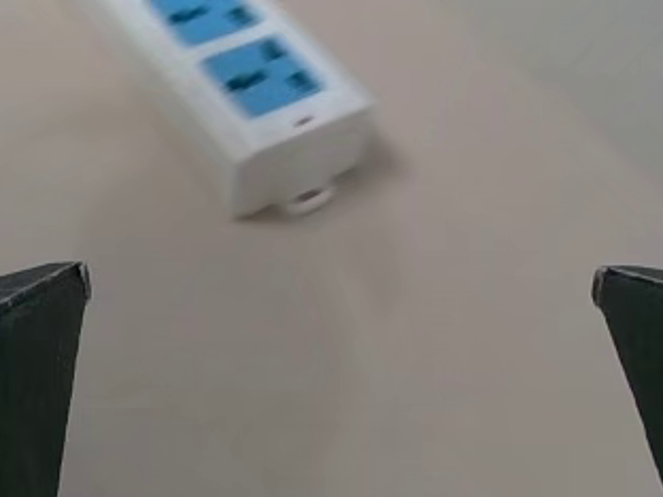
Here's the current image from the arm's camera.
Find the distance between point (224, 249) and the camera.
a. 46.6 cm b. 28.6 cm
b
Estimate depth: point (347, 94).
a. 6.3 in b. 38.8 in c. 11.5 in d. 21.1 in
c
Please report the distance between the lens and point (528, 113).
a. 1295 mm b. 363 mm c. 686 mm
b
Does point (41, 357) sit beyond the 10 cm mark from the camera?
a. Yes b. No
b
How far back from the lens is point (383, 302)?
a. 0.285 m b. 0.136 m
a
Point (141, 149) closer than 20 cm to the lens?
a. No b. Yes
a
